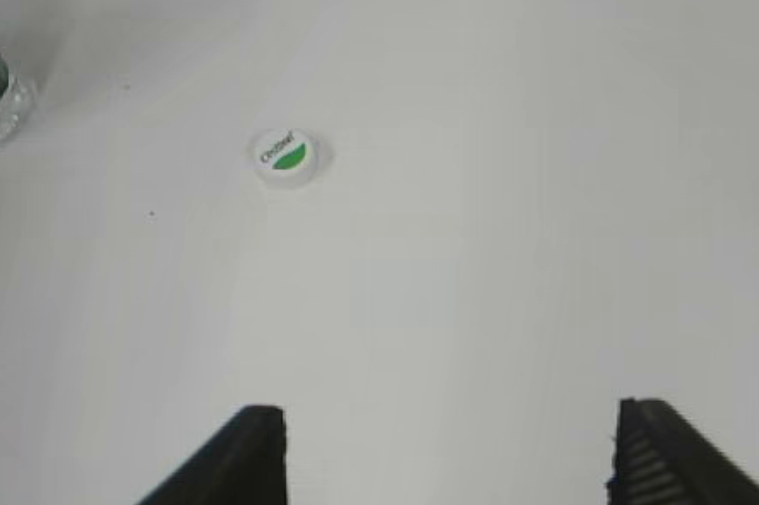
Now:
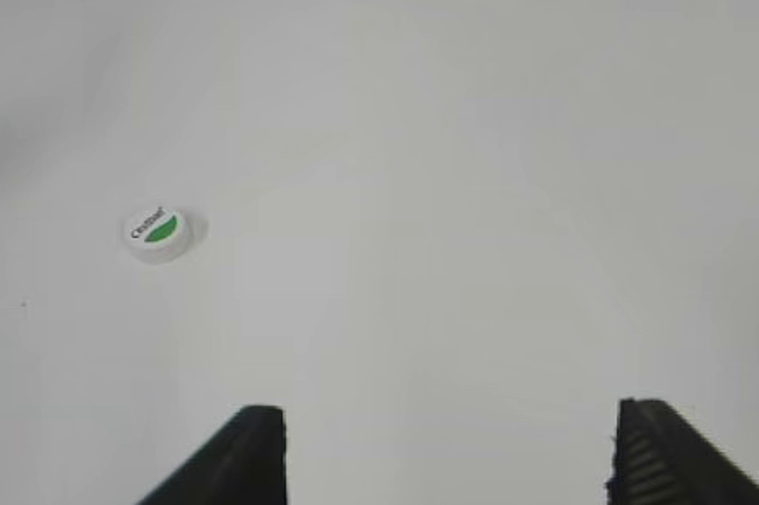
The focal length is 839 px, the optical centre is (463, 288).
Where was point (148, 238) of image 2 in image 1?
[275, 165]
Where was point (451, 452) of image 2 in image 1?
[529, 445]
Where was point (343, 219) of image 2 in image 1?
[466, 175]
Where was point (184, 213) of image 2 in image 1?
[313, 140]
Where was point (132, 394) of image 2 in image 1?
[242, 325]
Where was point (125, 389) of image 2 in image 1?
[237, 319]
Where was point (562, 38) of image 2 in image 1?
out of view
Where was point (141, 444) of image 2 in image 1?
[244, 377]
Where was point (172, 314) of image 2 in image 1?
[288, 248]
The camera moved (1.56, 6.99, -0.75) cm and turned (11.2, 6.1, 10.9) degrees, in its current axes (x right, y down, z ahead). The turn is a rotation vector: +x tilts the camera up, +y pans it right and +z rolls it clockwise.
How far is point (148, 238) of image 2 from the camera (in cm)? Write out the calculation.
In image 1: (275, 165)
Lens distortion: small
Corrected for the turn = (275, 165) rotated by (-11.2, -6.1, -10.9) degrees = (175, 375)
Parallax in y = 375 − 238 = 137 px
Pixels from centre = 375 − 288 = 87 px
Depth = (focal length × move down − pixels from centre × move ahead) / parallax = (839 × 6.99 − 87 × (-0.75)) / 137 = (5864.61 − (-65.25)) / 137 = 5929.86 / 137 = 43.3 cm
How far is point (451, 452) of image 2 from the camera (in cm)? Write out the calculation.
In image 1: (529, 445)
Lens distortion: small
Corrected for the turn = (529, 445) rotated by (-11.2, -6.1, -10.9) degrees = (487, 614)
Parallax in y = 614 − 452 = 162 px
Pixels from centre = 614 − 288 = 326 px
Depth = (focal length × move down − pixels from centre × move ahead) / parallax = (839 × 6.99 − 326 × (-0.75)) / 162 = (5864.61 − (-244.5)) / 162 = 6109.11 / 162 = 37.7 cm
